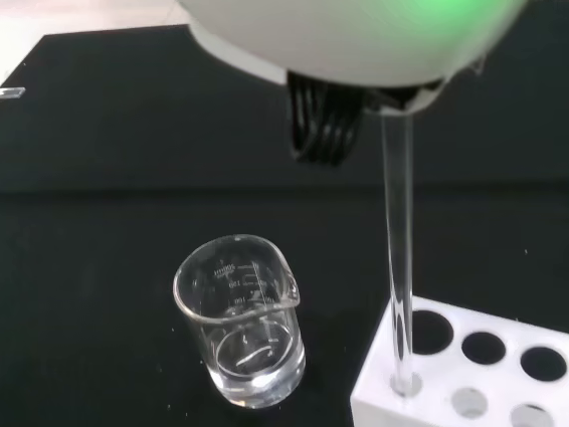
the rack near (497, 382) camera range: 29 centimeters
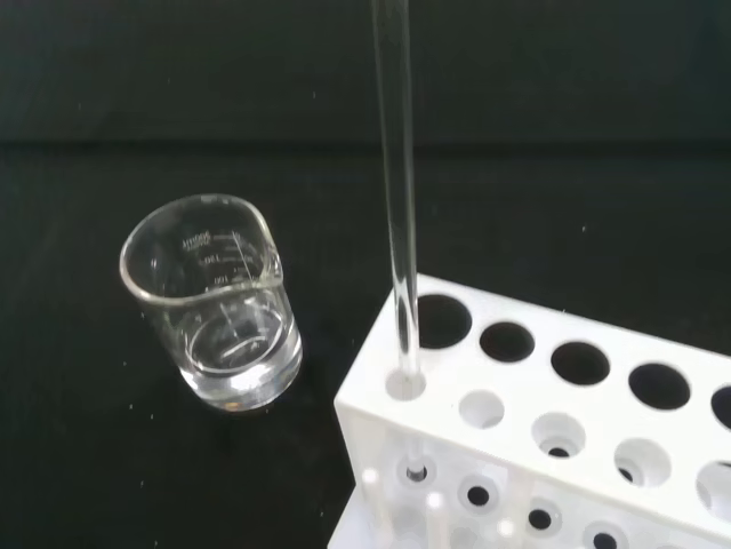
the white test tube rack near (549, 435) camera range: 25 centimeters
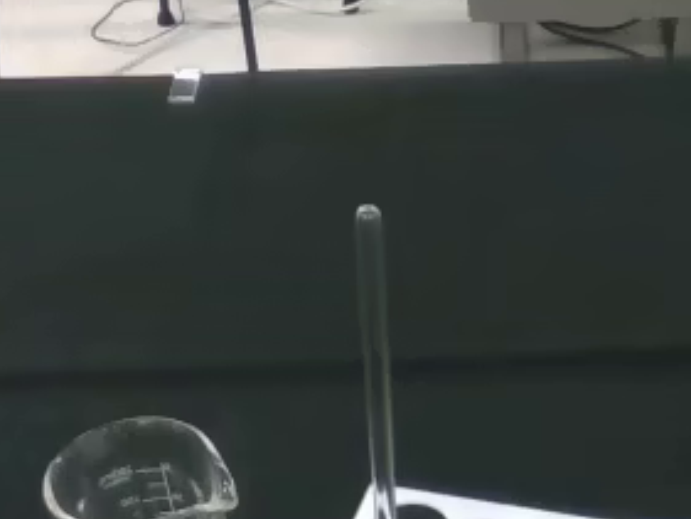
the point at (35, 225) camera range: 94 centimeters
